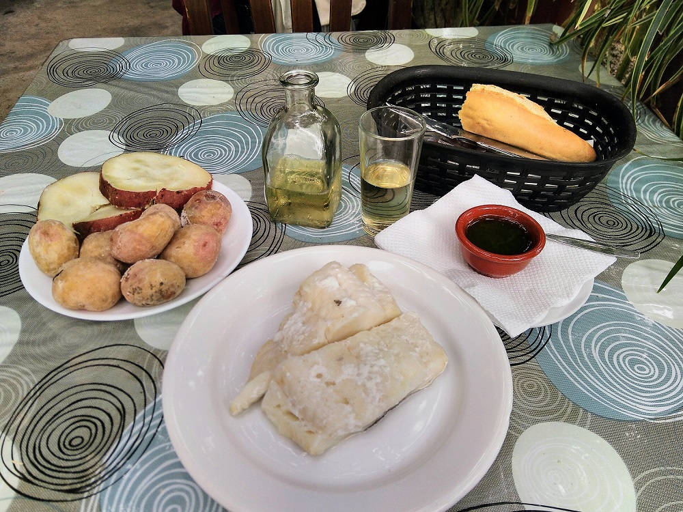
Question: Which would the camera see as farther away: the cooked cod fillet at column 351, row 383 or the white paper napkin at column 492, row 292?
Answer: the white paper napkin

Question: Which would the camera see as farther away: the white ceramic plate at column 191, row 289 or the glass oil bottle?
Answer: the glass oil bottle

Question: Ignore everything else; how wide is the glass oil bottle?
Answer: 6.6 centimeters

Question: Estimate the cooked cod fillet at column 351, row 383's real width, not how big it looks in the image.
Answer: 5.7 centimeters

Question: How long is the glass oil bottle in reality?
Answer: 13.4 centimeters

